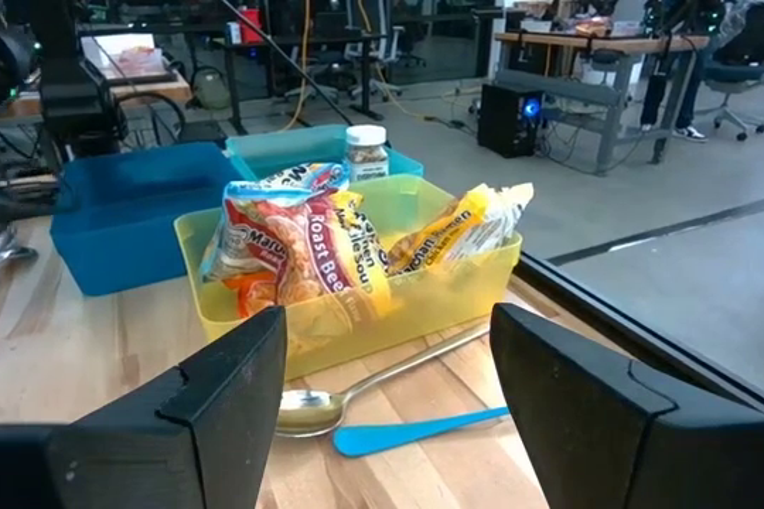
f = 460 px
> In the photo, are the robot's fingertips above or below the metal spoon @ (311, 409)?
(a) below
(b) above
(b)
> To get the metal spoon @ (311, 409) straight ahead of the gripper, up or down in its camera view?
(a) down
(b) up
(a)
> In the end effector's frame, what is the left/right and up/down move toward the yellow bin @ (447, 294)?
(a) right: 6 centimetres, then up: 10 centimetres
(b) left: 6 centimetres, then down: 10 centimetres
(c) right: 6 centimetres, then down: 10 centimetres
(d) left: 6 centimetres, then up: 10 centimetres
(c)
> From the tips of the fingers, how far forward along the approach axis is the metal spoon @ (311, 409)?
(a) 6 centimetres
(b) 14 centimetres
(b)
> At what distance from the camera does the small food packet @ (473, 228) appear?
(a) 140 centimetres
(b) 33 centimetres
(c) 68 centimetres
(b)
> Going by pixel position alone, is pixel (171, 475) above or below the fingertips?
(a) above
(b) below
(b)
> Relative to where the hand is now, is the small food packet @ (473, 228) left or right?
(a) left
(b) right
(b)
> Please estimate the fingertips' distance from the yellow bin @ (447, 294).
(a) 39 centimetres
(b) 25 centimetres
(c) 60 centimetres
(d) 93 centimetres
(b)
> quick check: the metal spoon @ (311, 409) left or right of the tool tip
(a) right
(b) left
(b)
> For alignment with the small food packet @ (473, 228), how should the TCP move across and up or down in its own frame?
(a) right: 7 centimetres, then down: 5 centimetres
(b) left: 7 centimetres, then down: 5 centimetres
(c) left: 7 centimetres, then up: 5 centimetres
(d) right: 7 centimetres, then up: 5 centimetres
(a)
